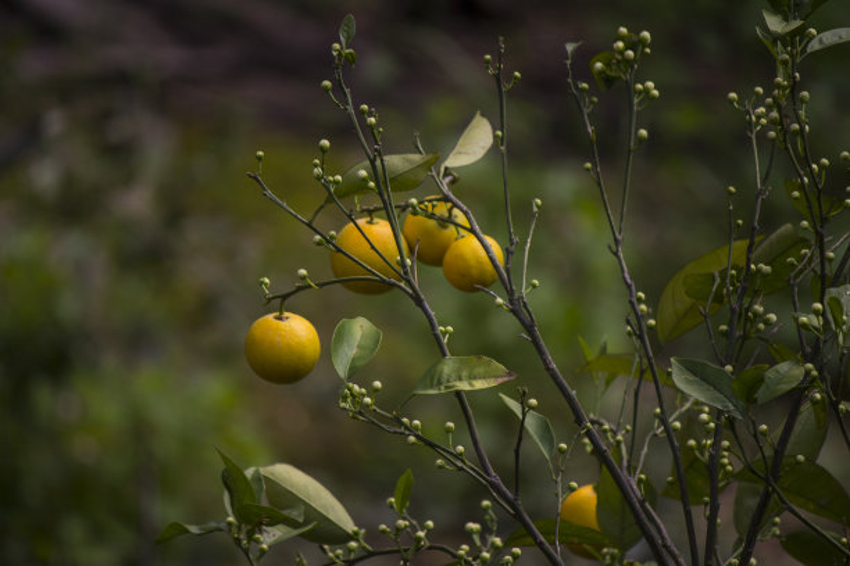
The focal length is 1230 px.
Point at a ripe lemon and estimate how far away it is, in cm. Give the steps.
Location: (367, 254)
Edges: (354, 292), (378, 218)
Size in the image = sqrt((378 - 354)^2 + (292 - 218)^2) = 78 px
True size: about 5.1 cm
Depth = focal length * true size / size in the image = 1230 * 5.1 / 78 = 80.4 cm
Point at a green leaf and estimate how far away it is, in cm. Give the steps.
Location: (395, 172)
Edges: (328, 197), (439, 156)
Size in the image = sqrt((439 - 328)^2 + (197 - 156)^2) = 118 px
True size: about 7.3 cm
Depth = focal length * true size / size in the image = 1230 * 7.3 / 118 = 76.1 cm
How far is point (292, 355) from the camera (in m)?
0.786
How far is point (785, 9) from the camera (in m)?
0.694
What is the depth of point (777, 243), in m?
0.732
